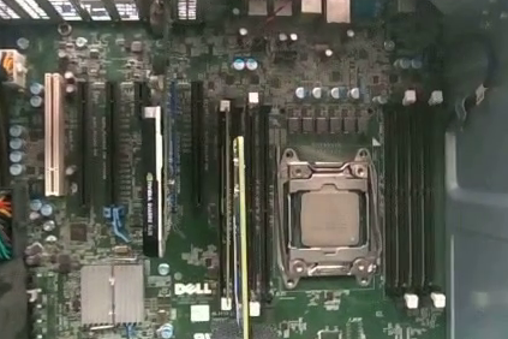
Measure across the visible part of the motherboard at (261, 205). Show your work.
Physical size: about 30.4 cm
Endpoints: (28, 220), (438, 195)
Apparent size = sqrt((438 - 28)^2 + (220 - 195)^2) = 411 px
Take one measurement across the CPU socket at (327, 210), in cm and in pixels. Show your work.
Physical size: about 8.3 cm
Endpoints: (327, 162), (327, 275)
Apparent size = 275 - 162 = 113 px
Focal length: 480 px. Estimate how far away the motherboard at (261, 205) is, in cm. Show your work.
Distance = focal length * physical size / apparent size = 480 * 30.4 / 411 = 35.5 cm
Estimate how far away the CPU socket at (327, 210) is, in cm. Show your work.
Distance = focal length * physical size / apparent size = 480 * 8.3 / 113 = 35.3 cm
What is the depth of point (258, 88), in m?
0.352
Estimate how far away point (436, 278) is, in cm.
35.5
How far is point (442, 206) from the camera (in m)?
0.359
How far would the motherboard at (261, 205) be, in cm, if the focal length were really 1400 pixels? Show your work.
Distance = focal length * physical size / apparent size = 1400 * 30.4 / 411 = 103.6 cm
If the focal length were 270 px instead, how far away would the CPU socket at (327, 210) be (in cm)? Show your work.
Distance = focal length * physical size / apparent size = 270 * 8.3 / 113 = 19.8 cm
